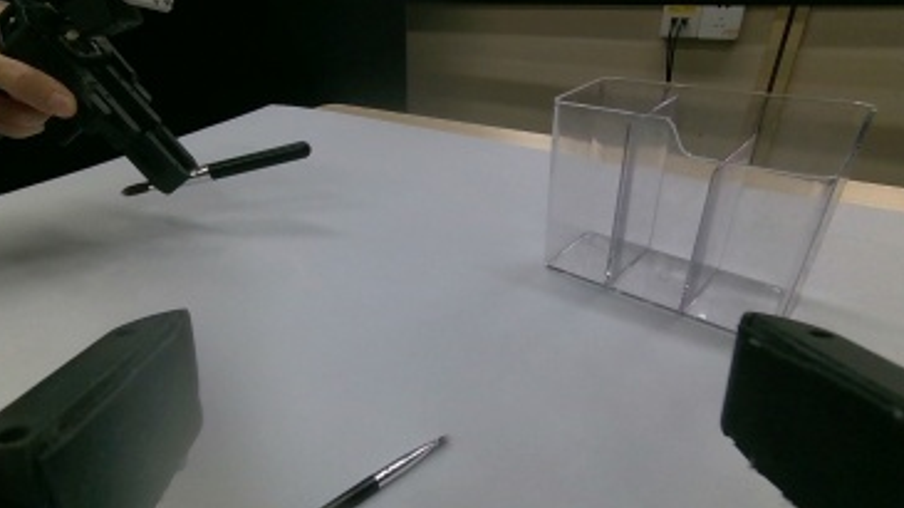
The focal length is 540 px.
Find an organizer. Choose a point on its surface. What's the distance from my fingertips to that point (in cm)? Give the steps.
Where the fingertips would meet: pixel (452, 332), depth ~ 11.2 cm
Organizer: pixel (697, 172), depth ~ 24.1 cm
Ahead = object depth - fingertip depth = 24.1 - 11.2 = 12.9 cm
Right of the fingertips ~ 12.1 cm
Down from the fingertips ~ -6.2 cm
Distance = sqrt(ahead**2 + right**2 + down**2) = sqrt(12.9**2 + 12.1**2 + (-6.2)**2) = 18.7 cm
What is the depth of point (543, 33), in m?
1.506
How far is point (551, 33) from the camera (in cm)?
149.4
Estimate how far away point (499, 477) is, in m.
0.208
